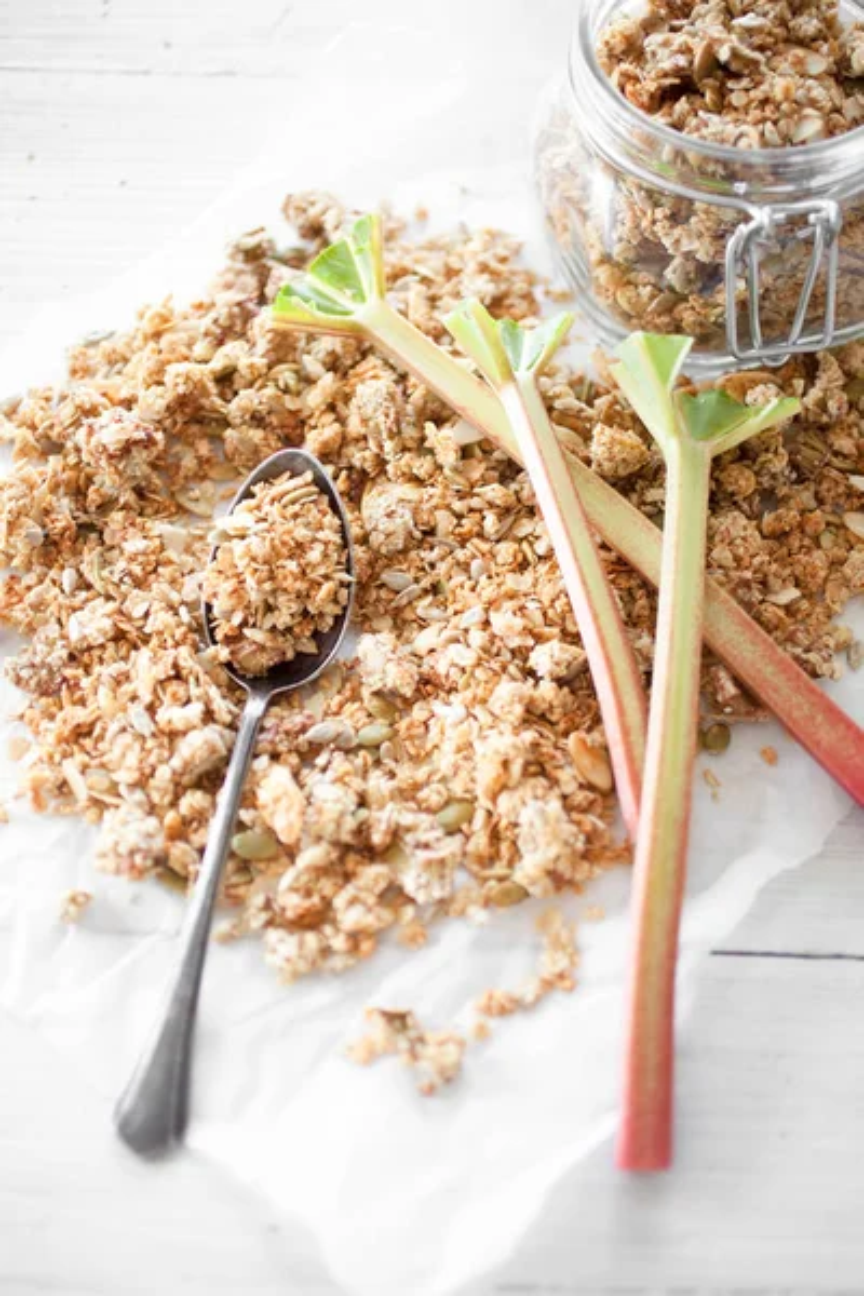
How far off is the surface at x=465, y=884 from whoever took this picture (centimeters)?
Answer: approx. 54.7 cm
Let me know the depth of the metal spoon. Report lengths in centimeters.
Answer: approx. 52.4 cm
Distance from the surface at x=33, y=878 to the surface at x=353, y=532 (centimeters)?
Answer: approx. 13.4 cm
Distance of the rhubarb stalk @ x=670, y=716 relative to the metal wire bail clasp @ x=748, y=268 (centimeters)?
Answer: approx. 12.8 cm
